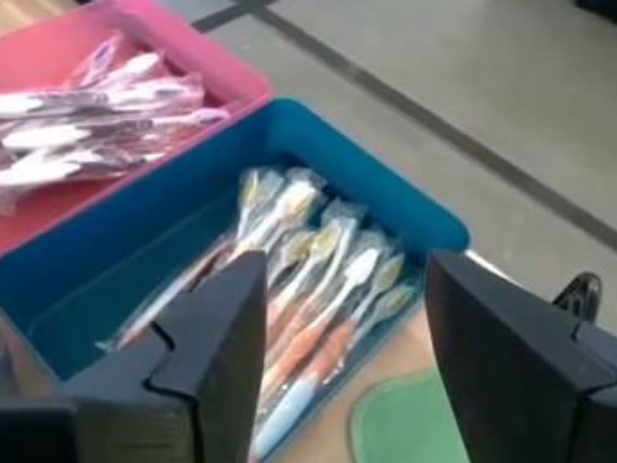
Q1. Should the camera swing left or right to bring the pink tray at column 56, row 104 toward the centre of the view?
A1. left

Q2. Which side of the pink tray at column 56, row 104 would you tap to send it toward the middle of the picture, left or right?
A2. left

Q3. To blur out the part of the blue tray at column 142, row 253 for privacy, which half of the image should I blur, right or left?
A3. left

